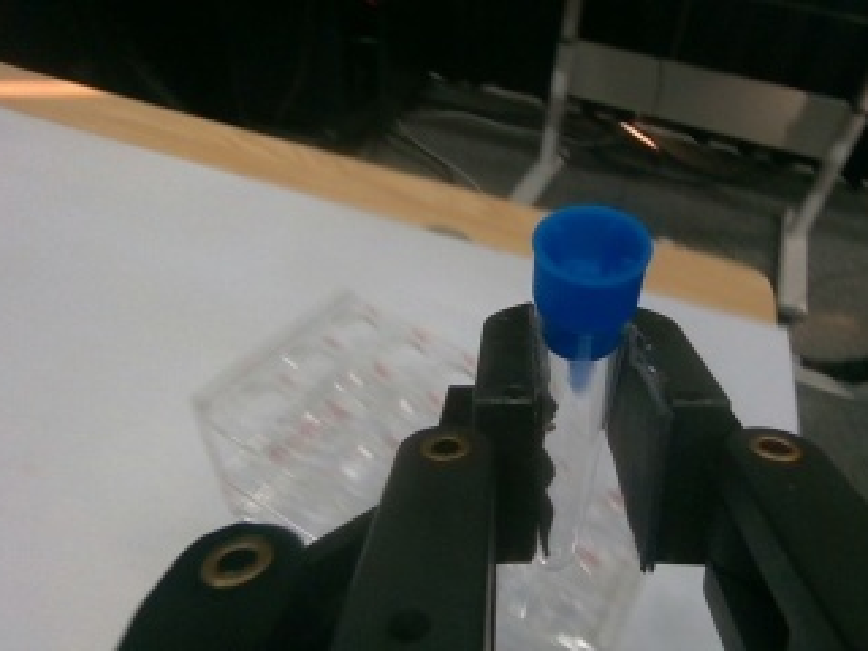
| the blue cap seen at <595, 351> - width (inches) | 0.5 |
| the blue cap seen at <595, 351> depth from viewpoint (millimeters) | 77 |
